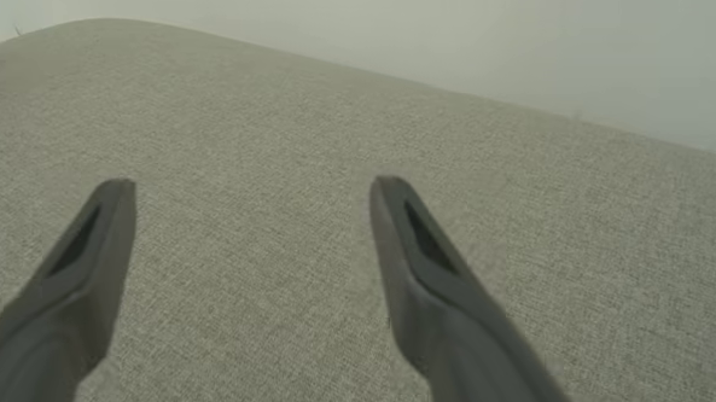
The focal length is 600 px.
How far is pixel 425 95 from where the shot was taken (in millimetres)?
378

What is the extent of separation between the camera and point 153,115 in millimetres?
337

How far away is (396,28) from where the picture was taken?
550 millimetres

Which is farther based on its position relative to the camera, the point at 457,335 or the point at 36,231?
the point at 36,231

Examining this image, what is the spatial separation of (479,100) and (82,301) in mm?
333

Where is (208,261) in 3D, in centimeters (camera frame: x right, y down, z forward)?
(-6.0, 2.4, 23.7)

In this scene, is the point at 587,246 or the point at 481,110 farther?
the point at 481,110

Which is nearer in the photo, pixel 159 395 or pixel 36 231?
pixel 159 395

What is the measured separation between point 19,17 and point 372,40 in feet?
2.112

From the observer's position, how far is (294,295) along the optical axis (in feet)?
0.736

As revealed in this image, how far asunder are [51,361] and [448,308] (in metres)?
0.051

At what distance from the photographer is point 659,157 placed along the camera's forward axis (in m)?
0.329

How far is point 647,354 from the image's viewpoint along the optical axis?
0.212 metres

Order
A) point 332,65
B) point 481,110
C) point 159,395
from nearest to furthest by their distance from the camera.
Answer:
point 159,395 < point 481,110 < point 332,65

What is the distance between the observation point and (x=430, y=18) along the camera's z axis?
528 millimetres

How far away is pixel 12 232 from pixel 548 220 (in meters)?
0.235

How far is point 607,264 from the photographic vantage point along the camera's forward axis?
247mm

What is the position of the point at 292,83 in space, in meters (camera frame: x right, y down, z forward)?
(-0.043, -0.077, 0.386)

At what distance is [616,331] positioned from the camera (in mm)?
219

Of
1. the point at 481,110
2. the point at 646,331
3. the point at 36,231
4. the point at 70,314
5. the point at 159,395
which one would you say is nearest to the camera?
the point at 70,314

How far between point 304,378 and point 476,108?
0.225 metres

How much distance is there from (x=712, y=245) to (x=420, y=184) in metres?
0.118

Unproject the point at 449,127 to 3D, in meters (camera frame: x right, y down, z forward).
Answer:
(0.051, -0.042, 0.340)
